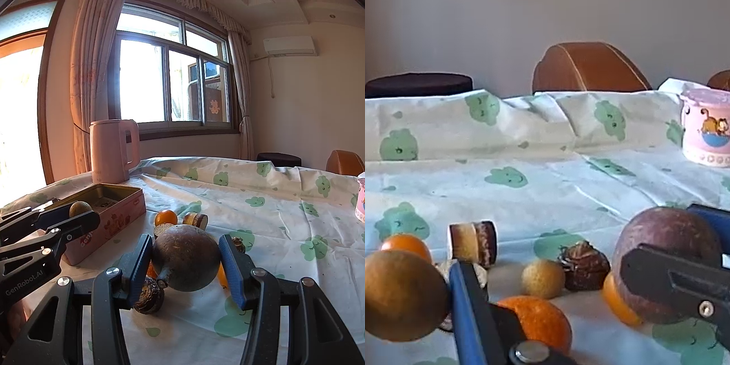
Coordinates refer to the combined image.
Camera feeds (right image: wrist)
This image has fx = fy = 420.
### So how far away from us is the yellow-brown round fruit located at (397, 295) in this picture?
approx. 0.097 metres

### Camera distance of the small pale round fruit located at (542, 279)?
approx. 0.248 metres

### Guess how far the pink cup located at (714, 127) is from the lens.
approx. 0.510 metres

